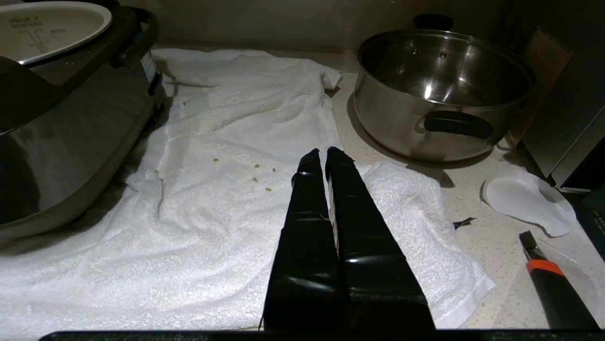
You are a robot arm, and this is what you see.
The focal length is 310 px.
(1) What's the camera's distance to the towel @ (227, 156)?
Solution: 44.6 centimeters.
(2) What depth would a depth sensor at the camera report for the surface at (559, 244)?
Solution: 36.5 centimeters.
(3) Taking depth into account, what's the distance between the surface at (477, 212) and the towel @ (227, 156)?
Solution: 35.2 centimeters.
(4) Given the surface at (247, 130) and the surface at (477, 212), return the one closer to the camera.
Solution: The surface at (477, 212).
(5) Estimate the distance from the camera to the surface at (214, 55).
Solution: 64.3 centimeters.
